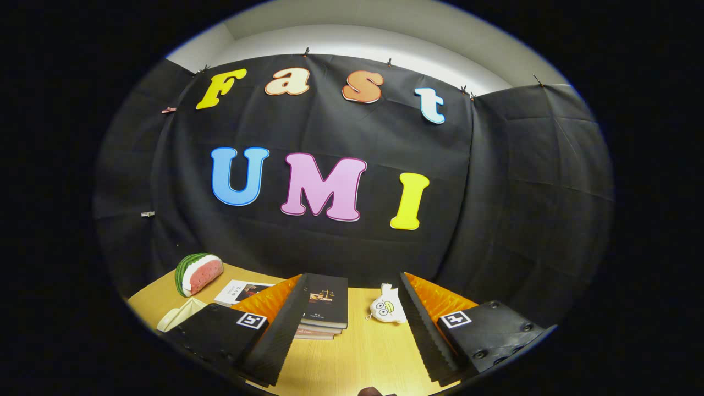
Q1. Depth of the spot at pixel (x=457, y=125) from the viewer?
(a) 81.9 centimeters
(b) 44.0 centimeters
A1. a

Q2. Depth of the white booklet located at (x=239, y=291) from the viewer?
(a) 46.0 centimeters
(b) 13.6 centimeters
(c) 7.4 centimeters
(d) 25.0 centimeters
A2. a

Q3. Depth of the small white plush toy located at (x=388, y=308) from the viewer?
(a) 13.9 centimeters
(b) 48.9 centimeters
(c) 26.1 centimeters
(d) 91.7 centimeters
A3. b

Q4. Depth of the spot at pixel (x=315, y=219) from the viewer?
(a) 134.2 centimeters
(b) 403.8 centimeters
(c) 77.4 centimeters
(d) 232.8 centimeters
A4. c

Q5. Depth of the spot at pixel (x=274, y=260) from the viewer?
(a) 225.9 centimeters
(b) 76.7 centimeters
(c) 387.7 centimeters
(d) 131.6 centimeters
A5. b

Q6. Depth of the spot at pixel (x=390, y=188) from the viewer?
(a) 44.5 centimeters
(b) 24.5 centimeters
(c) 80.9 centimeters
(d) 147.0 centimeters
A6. c

